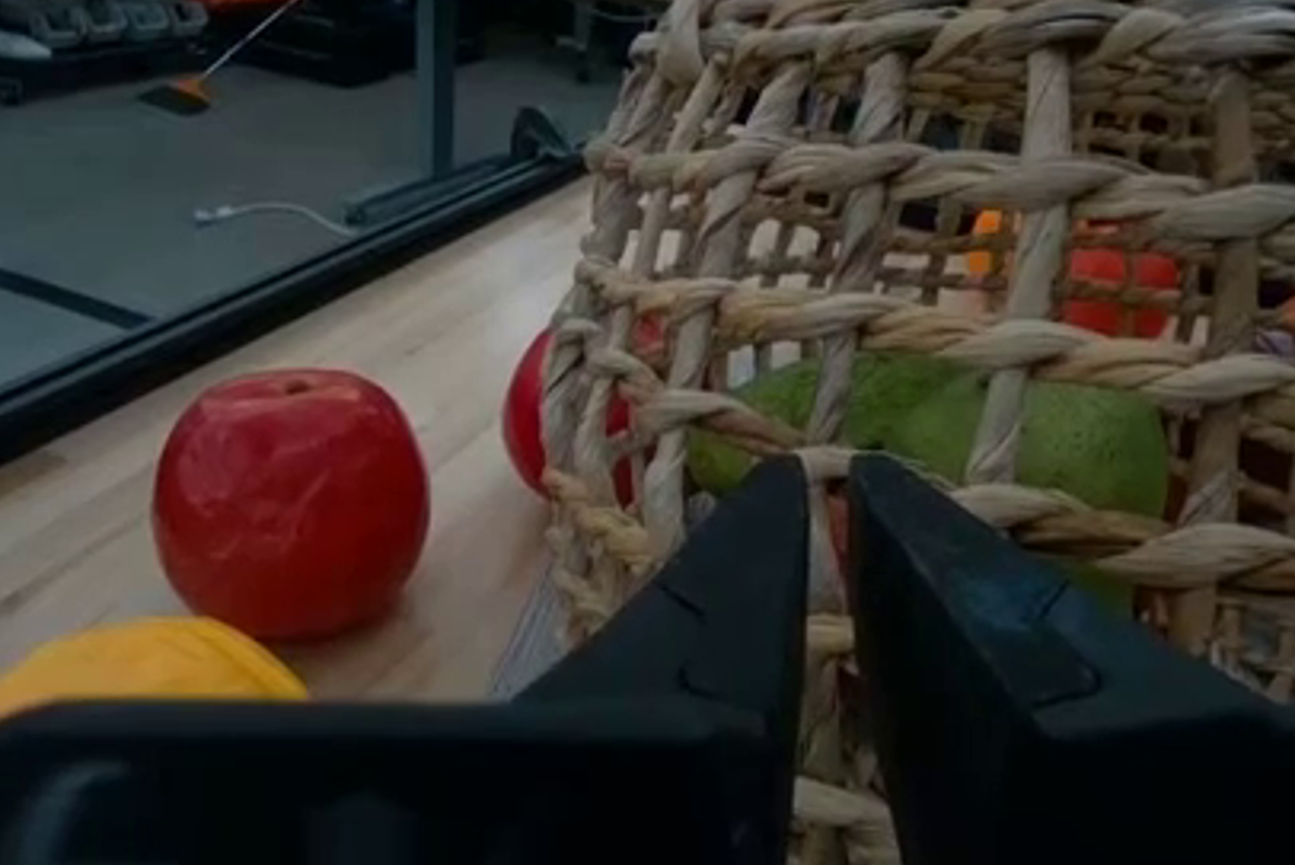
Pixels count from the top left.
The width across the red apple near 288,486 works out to 79 millimetres.
